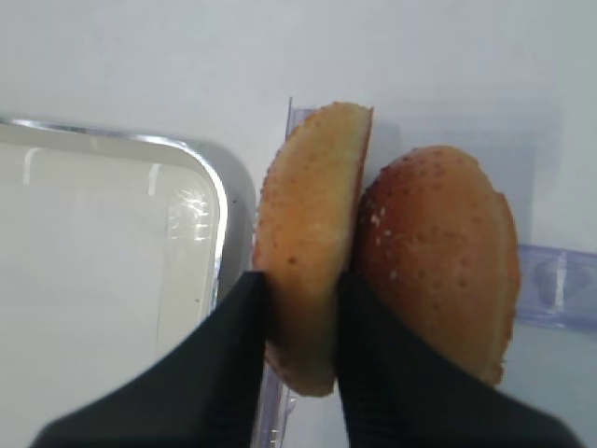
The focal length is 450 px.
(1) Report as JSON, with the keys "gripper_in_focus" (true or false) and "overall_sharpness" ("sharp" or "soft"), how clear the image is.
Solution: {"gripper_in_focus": false, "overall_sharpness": "soft"}
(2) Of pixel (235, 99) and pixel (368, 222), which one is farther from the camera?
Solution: Pixel (235, 99).
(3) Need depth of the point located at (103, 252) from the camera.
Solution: The depth is 8.4 in.
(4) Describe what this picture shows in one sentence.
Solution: Two orange-brown, curved pieces that look like food sit side by side on a pale surface next to a light, metallic-rimmed tray or plate, with dark, blurry gripper fingers reaching in from the bottom.
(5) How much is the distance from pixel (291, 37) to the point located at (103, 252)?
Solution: Somewhere around 5.2 in.
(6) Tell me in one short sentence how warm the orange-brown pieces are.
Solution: Their temperature can't be told from the photo.
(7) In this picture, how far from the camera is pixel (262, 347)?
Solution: 4.5 in.
